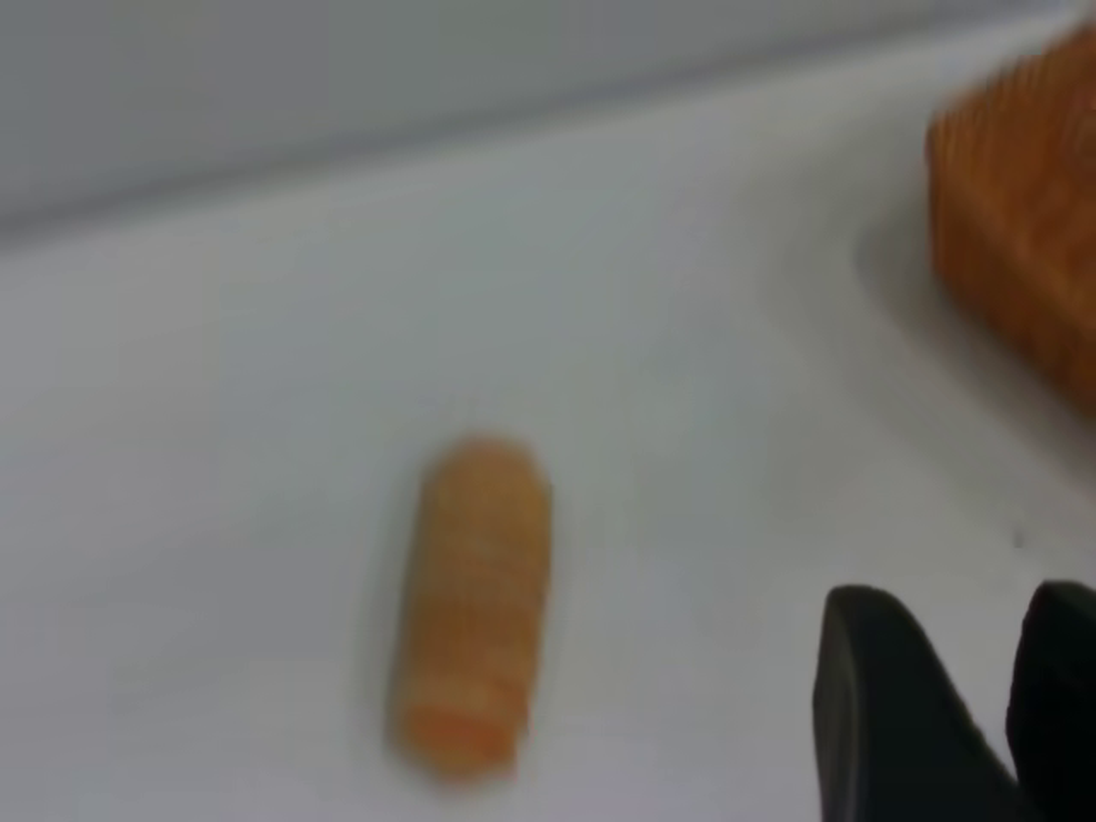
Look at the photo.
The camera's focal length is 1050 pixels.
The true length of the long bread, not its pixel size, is 6.0 in.
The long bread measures 2.3 in across.
